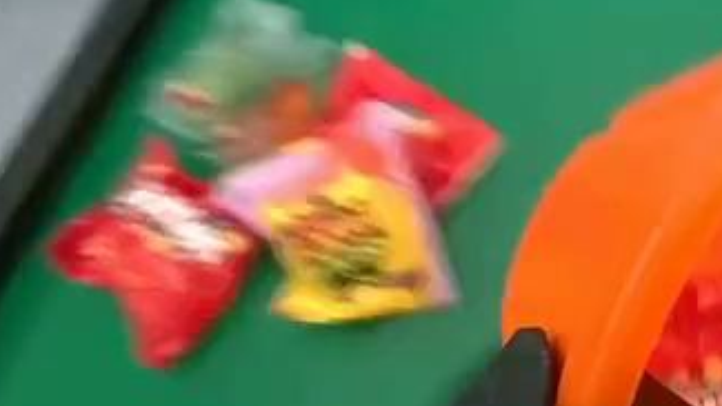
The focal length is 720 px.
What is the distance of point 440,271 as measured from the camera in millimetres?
258

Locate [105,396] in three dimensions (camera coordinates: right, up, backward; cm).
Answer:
(-9.7, -7.5, -28.6)

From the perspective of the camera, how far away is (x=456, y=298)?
0.26 metres

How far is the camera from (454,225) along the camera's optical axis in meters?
0.27

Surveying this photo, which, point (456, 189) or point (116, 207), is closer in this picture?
point (456, 189)

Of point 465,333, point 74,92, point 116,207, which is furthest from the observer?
point 74,92

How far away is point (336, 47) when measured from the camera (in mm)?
318

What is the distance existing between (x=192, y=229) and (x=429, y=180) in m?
0.09

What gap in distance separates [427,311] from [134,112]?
16.3 centimetres

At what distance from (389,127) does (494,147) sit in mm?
41

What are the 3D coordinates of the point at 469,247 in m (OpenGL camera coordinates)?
(0.041, -0.017, -0.268)

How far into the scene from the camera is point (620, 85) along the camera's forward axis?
276 millimetres

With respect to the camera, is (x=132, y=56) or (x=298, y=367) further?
(x=132, y=56)

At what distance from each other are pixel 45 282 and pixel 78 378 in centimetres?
4.5

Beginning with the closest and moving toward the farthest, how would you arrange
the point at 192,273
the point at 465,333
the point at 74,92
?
the point at 465,333 → the point at 192,273 → the point at 74,92

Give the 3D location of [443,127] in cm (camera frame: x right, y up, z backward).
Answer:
(3.3, 2.9, -28.2)

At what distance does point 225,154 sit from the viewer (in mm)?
303

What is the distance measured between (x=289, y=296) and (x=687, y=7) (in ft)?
0.64

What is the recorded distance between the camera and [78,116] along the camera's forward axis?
0.33 m

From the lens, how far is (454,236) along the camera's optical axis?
27.1 centimetres

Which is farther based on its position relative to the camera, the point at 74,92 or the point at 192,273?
the point at 74,92

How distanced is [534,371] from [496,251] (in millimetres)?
182

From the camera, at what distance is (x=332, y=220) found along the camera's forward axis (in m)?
0.26
